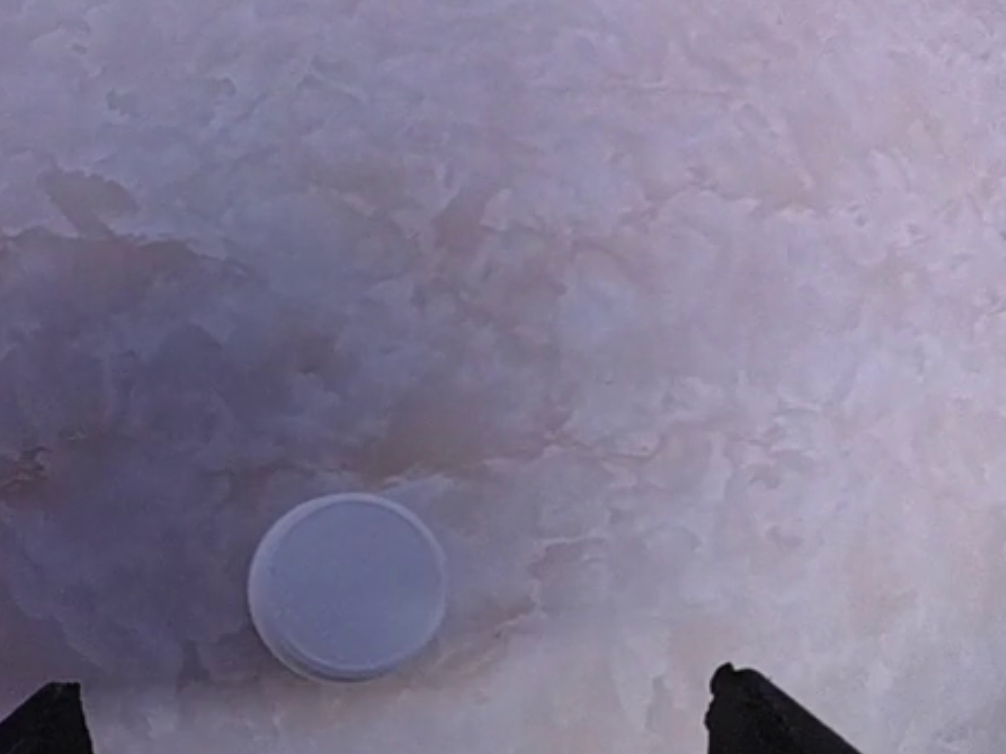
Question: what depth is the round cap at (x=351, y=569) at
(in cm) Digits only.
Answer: 11.4

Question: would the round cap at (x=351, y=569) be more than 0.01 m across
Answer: Yep.

